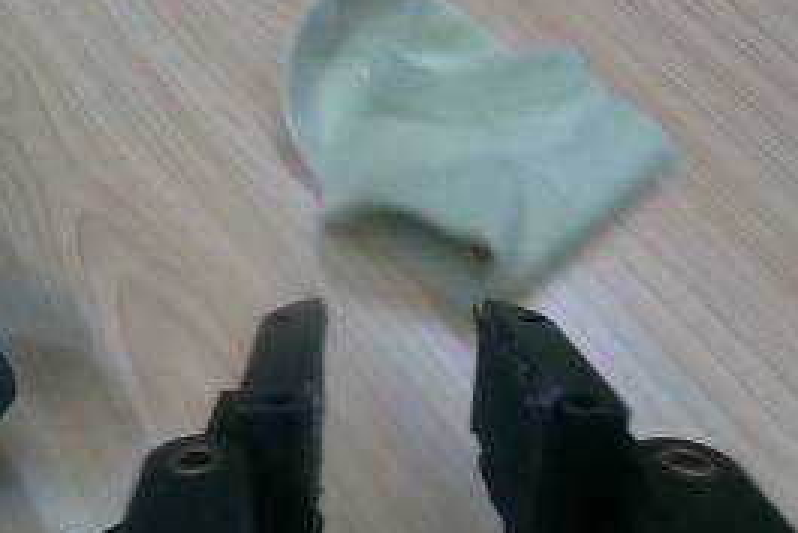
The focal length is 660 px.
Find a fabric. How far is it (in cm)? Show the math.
Position in the image: (477, 155)
Endpoints: (292, 38), (594, 225)
Size in the image = sqrt((594 - 292)^2 + (225 - 38)^2) = 355 px
Actual size: about 10.2 cm
Depth = focal length * actual size / size in the image = 660 * 10.2 / 355 = 19.0 cm
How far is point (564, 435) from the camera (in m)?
0.07
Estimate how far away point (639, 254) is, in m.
0.18
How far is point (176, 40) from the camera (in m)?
0.22
